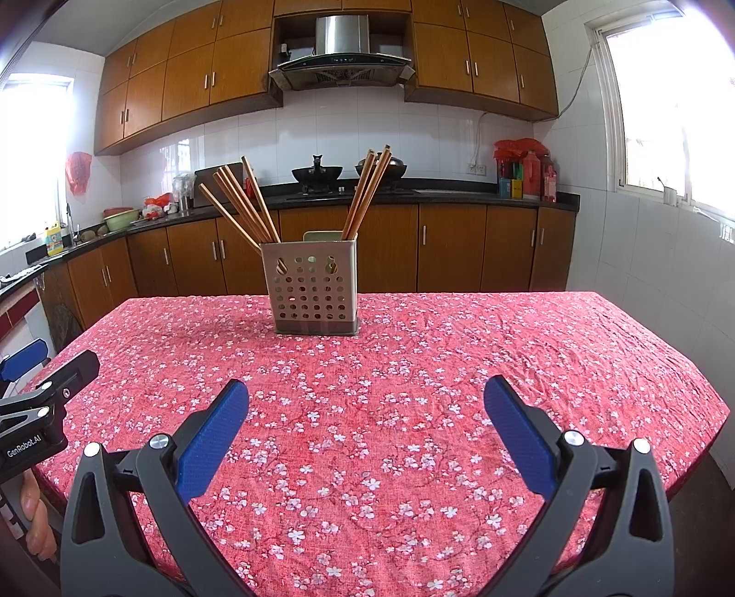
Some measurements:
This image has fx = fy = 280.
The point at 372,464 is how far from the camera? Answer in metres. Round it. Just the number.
0.21
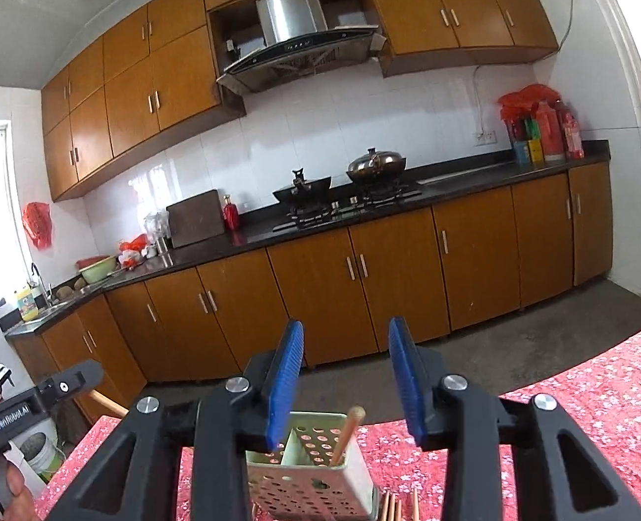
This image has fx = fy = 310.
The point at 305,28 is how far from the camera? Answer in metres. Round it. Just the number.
1.27
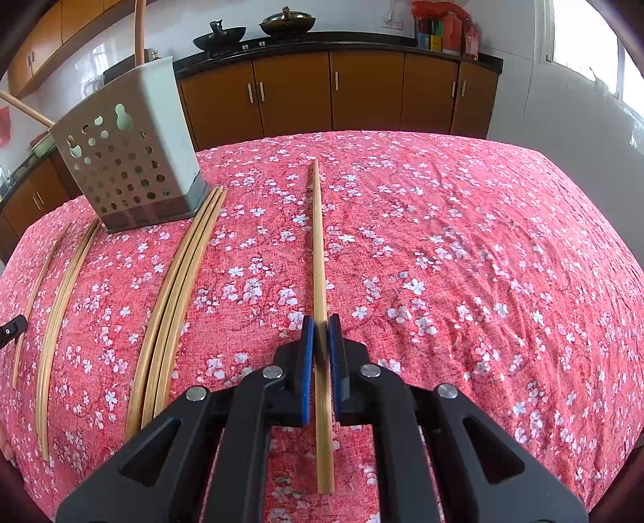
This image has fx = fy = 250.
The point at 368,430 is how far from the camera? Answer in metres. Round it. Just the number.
0.09
